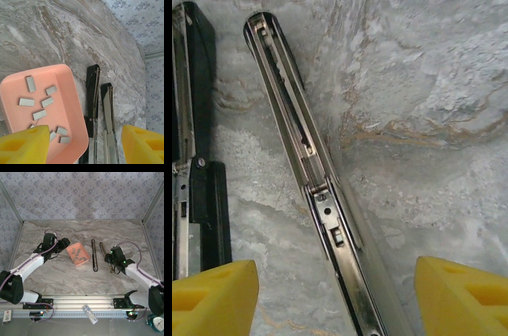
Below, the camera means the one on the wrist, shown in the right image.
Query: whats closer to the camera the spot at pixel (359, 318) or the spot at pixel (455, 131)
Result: The spot at pixel (359, 318) is the nearer one.
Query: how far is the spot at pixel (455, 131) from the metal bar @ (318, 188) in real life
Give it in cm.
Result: Roughly 9.7 cm in a straight line.
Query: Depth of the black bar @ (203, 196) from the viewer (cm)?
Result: It's roughly 18.3 cm from the lens.
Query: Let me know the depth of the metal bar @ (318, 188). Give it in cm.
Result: It's about 16.3 cm away.
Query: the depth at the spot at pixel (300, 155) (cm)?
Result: It's roughly 17.5 cm from the lens.
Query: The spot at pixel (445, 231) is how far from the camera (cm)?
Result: 16.7 cm or so.
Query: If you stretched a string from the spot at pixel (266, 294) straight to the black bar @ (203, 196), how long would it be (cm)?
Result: Roughly 7.9 cm.
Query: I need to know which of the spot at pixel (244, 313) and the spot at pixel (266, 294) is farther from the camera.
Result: The spot at pixel (266, 294), by depth.
